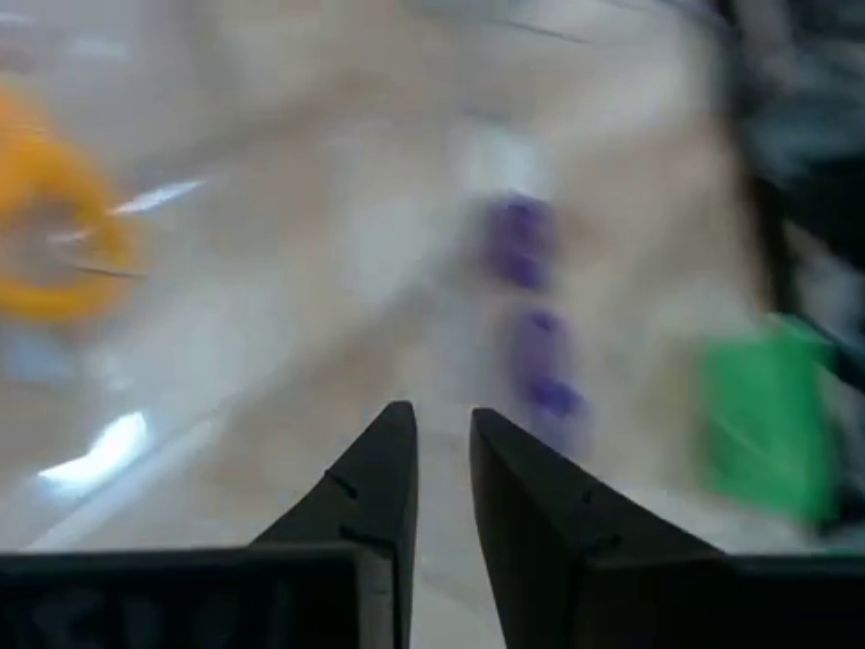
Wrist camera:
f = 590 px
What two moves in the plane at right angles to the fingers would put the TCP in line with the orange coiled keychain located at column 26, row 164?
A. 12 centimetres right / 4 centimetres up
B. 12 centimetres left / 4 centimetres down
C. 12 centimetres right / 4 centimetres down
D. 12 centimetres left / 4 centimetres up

D

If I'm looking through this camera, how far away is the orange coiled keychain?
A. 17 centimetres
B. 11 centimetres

A

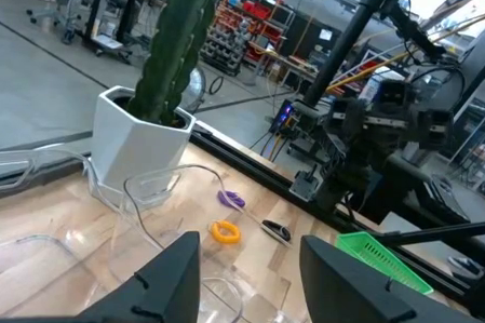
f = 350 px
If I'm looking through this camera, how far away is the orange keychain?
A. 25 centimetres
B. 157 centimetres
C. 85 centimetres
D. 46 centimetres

D

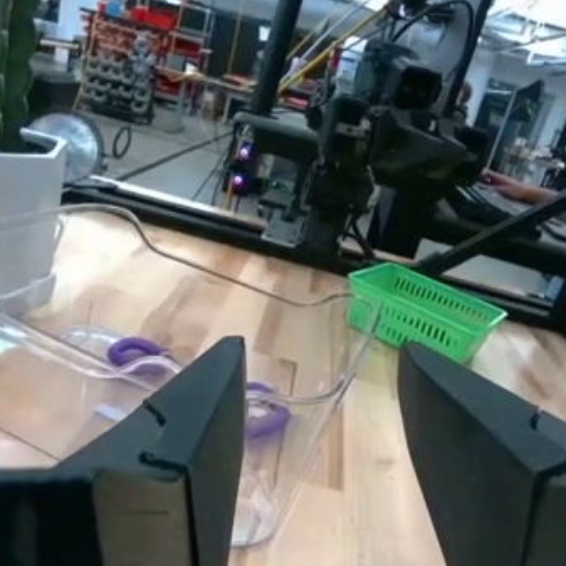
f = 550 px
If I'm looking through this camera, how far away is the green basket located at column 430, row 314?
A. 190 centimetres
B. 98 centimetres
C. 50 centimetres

C

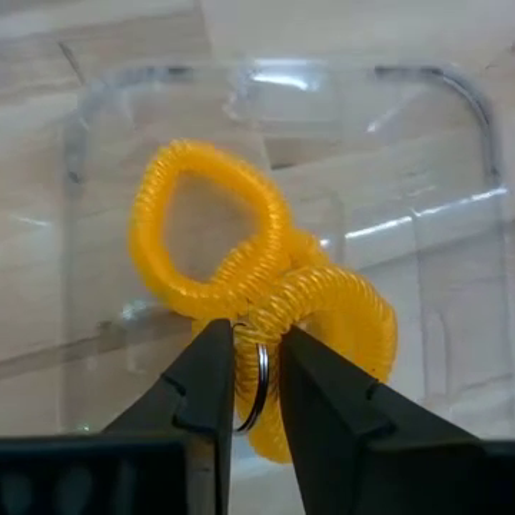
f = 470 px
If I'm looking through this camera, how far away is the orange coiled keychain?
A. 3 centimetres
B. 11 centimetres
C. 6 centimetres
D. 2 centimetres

B

